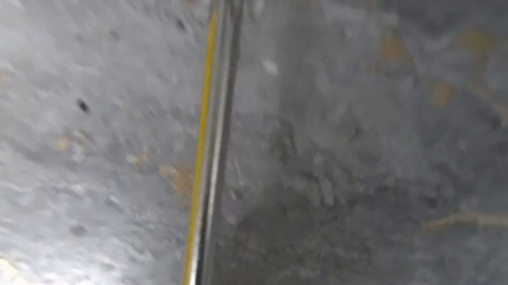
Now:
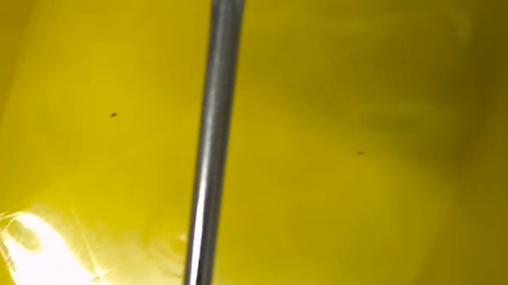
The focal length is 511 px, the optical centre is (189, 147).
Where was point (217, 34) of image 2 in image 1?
moved
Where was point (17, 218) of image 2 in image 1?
out of view
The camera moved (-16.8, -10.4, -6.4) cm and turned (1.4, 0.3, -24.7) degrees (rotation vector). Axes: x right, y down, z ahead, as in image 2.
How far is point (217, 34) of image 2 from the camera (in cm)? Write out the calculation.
Match in image 1: it moved, so can't triangulate
Depth by eye ≈ 8.9 cm
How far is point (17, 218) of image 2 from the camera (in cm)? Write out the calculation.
Match in image 1: out of view, so can't triangulate
Depth by eye ≈ 19.9 cm
